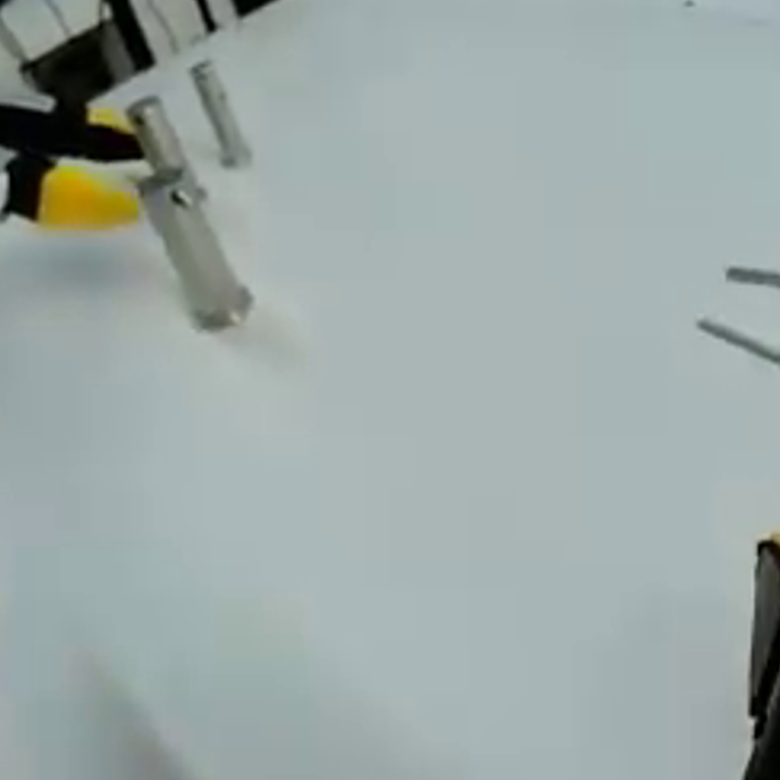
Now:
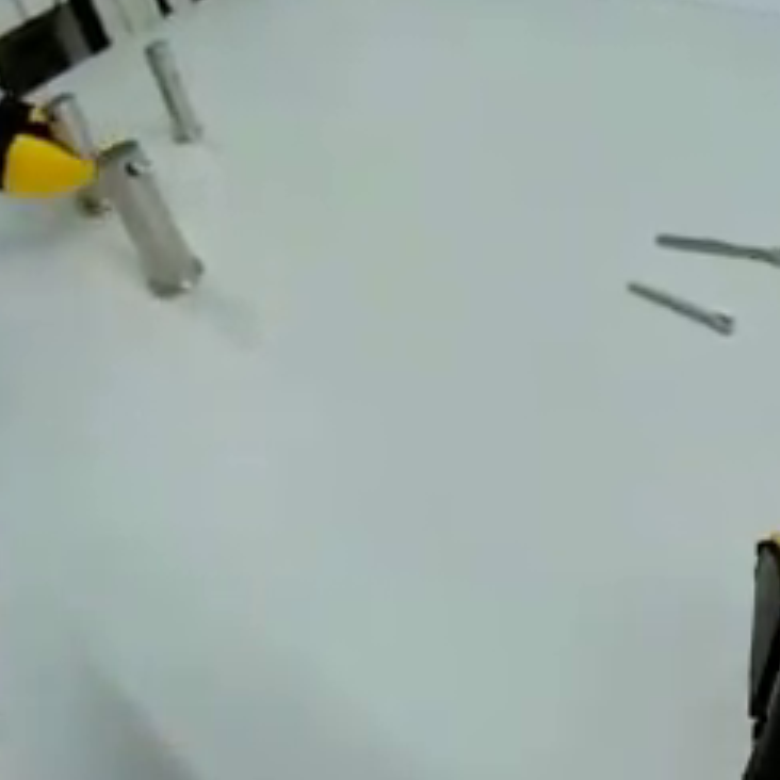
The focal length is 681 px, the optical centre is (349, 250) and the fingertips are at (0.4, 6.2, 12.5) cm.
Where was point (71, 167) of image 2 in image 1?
[111, 197]
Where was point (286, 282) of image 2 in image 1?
[334, 314]
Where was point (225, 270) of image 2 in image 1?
[267, 297]
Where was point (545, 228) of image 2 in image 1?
[604, 259]
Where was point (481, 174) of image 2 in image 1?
[536, 200]
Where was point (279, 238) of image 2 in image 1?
[328, 267]
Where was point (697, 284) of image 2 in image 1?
[769, 321]
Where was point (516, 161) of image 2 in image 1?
[572, 187]
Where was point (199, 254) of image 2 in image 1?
[247, 285]
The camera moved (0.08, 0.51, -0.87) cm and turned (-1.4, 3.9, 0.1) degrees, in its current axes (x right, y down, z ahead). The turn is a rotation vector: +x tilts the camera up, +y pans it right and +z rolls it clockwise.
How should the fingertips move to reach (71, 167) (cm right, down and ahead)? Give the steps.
Match in image 1: (111, 197)
Lens distortion: too large to triangulate
Depth ≈ 32.5 cm
Right of the camera ≈ -14.2 cm
Down from the camera ≈ -4.2 cm
From the fingertips = (right, down, depth) − fingertips = (-14.2, -4.2, 32.5) − (0.4, 6.2, 12.5) = (-14.6, -10.4, 20.0) cm
Between the fingers? no
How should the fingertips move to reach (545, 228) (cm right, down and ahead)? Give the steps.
Match in image 1: (604, 259)
Lens distortion: small
With the camera's turn undone = (604, 259) rotated by (1.4, -3.9, -0.1) degrees = (552, 242)
Disparity in y = 242 − 228 = 14 px
Pixels from centre = 242 − 250 = -8 px
Depth = (focal length × move down − pixels from centre × move ahead) / disparity = (681 × 0.51 − (-8) × (-0.87)) / 14 = (347.31 − 6.96) / 14 = 340.35 / 14 = 24.3 cm
Right of the camera ≈ 7.2 cm
Down from the camera ≈ -0.8 cm
From the fingertips = (right, down, depth) − fingertips = (7.2, -0.8, 24.3) − (0.4, 6.2, 12.5) = (6.8, -7.0, 11.8) cm
Between the fingers? no
